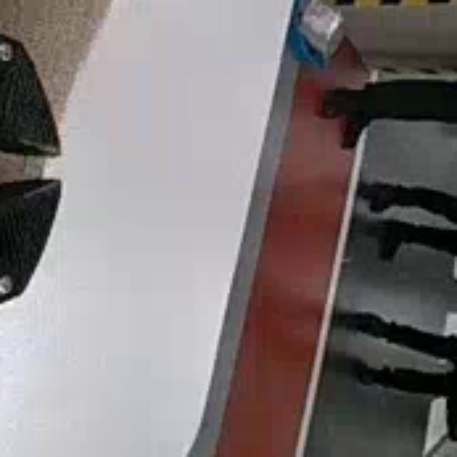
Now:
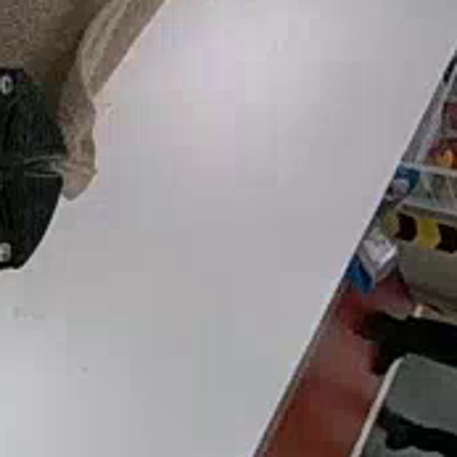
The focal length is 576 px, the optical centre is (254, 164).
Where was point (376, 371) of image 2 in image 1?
[346, 146]
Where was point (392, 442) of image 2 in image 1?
[375, 206]
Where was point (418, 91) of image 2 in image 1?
out of view
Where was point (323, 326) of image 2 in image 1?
[285, 116]
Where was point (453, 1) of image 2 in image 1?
out of view
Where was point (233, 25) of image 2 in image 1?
out of view
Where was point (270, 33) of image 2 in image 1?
out of view
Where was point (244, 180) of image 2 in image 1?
out of view
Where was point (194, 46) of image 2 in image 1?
out of view
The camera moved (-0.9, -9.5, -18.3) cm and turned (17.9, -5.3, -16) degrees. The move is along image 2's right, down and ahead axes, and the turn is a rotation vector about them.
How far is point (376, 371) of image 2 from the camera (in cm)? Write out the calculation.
Same point in image 1: (346, 146)
Lens distortion: small
Corrected for the turn = (346, 146) rotated by (-17.9, 5.3, 16) degrees = (382, 366)
Disparity in x = 382 - 376 = 6 px, too small to triangulate
Estimated depth ≈ 286.3 cm
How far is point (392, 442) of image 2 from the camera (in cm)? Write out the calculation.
Same point in image 1: (375, 206)
Lens distortion: small
Corrected for the turn = (375, 206) rotated by (-17.9, 5.3, 16) degrees = (400, 444)
Disparity in x = 400 - 392 = 8 px, too small to triangulate
Estimated depth ≈ 316.5 cm
